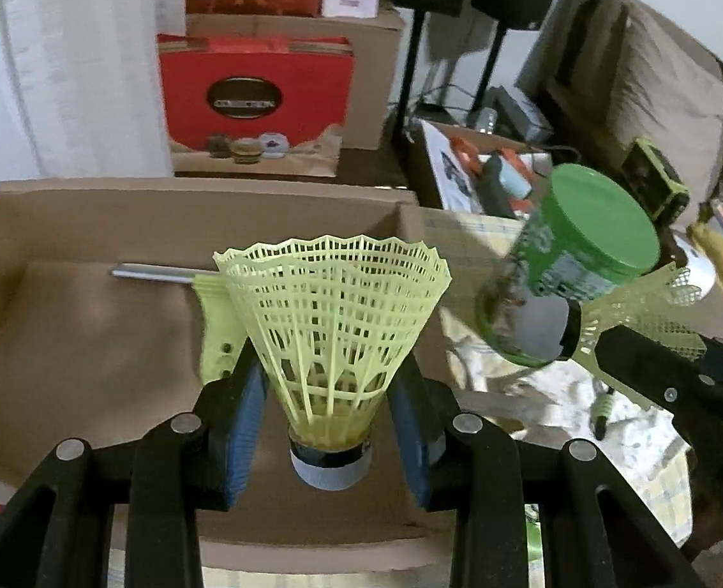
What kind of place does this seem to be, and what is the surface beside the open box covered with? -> It looks like a cluttered room indoors, and the surface is covered with a checked cloth.
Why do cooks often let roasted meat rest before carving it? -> Resting helps the meat hold on to its juices when it is cut.
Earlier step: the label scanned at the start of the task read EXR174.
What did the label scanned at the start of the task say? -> EXR174
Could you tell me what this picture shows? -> A black gripper holds a yellow shuttlecock over an open cardboard box, with a green-lidded container, another shuttlecock and assorted household items around it.
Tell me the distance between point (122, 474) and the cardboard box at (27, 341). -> ~28.6cm
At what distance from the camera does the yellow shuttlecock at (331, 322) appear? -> ~9.7cm
